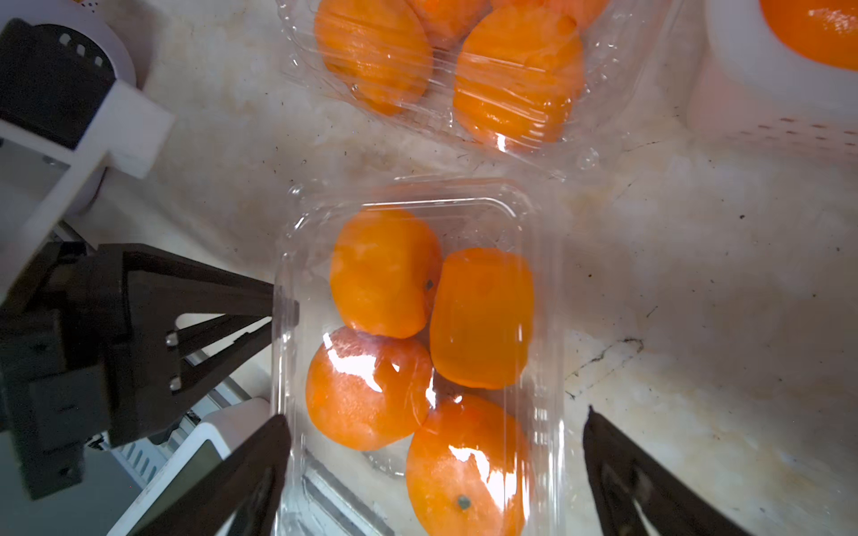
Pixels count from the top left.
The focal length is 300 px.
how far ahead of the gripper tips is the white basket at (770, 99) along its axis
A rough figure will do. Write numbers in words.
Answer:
Forty-six millimetres
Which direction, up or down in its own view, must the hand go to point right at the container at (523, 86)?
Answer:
Up
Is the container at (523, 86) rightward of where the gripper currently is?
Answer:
Yes
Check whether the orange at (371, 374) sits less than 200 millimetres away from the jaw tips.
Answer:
Yes
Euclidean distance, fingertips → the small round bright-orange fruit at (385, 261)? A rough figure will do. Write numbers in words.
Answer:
Eighty-seven millimetres
